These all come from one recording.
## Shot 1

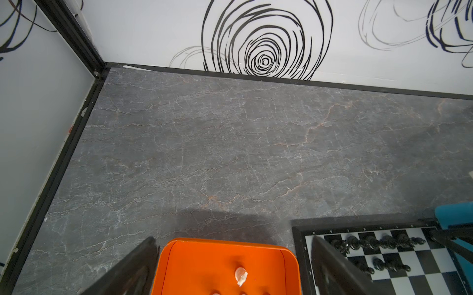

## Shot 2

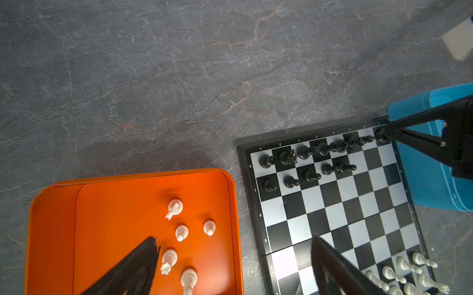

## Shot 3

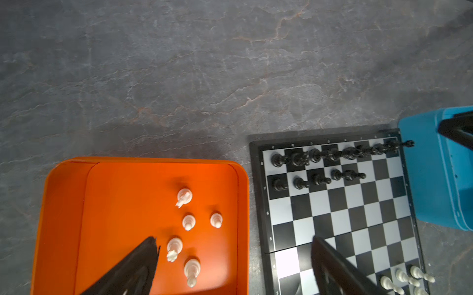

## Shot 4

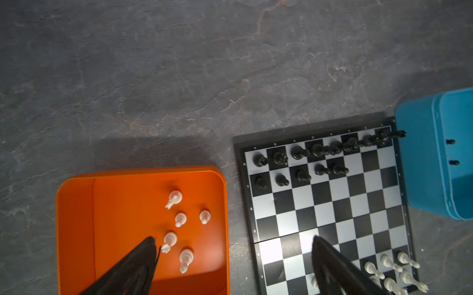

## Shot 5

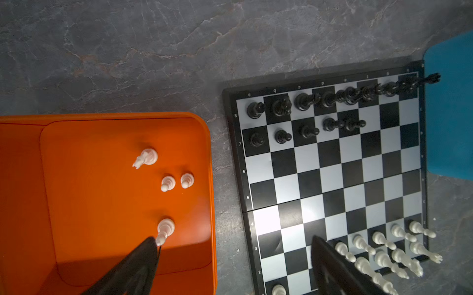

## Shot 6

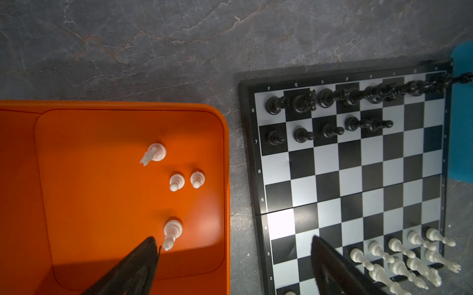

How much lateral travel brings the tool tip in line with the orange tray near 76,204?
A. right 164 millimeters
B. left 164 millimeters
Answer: B.
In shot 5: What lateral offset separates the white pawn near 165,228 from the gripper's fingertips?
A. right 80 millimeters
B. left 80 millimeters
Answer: B.
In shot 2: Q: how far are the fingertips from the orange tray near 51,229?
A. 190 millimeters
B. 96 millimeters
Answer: A.
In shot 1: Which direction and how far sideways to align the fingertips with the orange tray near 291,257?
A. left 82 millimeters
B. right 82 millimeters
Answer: B.
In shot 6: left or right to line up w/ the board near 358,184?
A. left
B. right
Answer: B.
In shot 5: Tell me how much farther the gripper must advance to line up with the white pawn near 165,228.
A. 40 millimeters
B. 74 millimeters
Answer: B.
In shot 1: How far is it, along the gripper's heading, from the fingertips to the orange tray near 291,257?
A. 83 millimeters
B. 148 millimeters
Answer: A.
